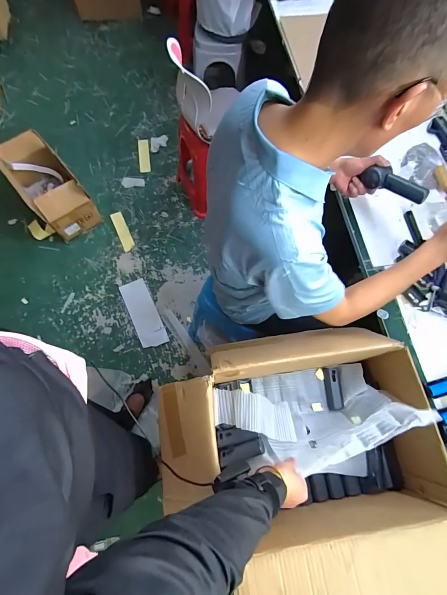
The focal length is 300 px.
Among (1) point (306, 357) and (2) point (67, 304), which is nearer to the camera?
(1) point (306, 357)

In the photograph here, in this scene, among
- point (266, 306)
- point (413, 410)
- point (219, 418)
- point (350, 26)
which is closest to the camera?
point (350, 26)

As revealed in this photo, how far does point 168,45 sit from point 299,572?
5.089ft

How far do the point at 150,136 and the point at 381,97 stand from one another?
188.5 centimetres

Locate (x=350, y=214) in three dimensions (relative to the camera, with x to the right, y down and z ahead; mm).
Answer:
(384, -252, 899)

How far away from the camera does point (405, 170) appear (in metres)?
0.845

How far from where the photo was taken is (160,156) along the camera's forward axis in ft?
6.366

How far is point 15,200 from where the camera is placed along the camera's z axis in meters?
1.609

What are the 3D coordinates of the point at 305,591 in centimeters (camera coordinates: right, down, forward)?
(13.2, 47.6, 48.2)

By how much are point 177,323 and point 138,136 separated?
1.308 meters

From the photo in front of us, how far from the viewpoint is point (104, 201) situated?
5.759ft

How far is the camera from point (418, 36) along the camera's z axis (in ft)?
1.088

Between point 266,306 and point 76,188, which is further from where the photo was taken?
point 76,188

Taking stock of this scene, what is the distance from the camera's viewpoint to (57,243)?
1615mm

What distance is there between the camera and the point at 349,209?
0.893m

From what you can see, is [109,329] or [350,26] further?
[109,329]

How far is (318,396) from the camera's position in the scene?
74.5cm

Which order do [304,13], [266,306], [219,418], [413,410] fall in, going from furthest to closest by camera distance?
[304,13], [266,306], [219,418], [413,410]

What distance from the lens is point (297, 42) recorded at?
1302mm

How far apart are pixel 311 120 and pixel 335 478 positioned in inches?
30.54

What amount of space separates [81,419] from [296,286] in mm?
400

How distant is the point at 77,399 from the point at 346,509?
58.6cm

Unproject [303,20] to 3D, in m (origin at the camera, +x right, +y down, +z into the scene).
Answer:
(0.332, -1.149, 1.236)
